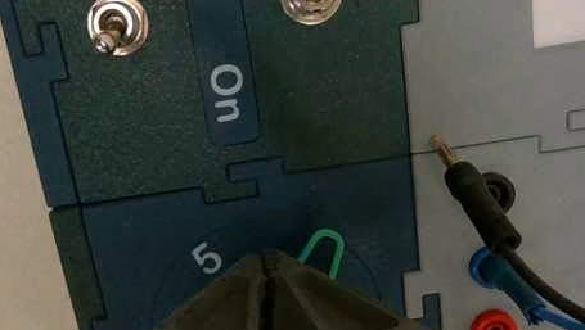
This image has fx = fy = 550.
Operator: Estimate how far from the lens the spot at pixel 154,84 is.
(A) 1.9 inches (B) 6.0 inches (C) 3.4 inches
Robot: B
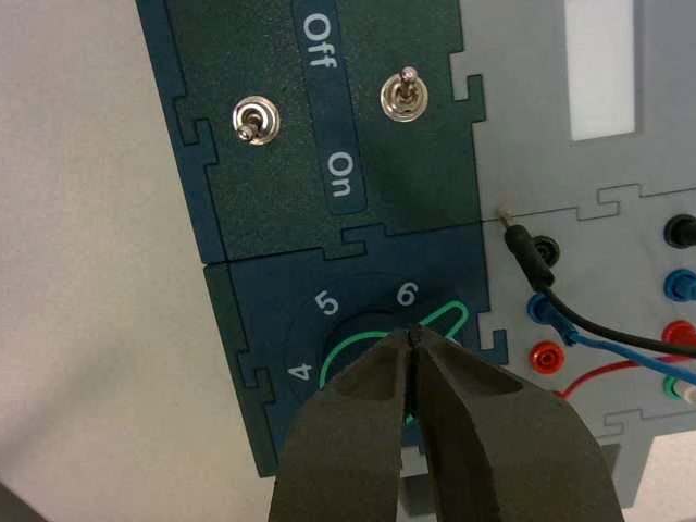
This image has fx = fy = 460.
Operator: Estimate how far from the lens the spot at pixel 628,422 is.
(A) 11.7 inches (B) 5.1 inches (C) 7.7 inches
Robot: C
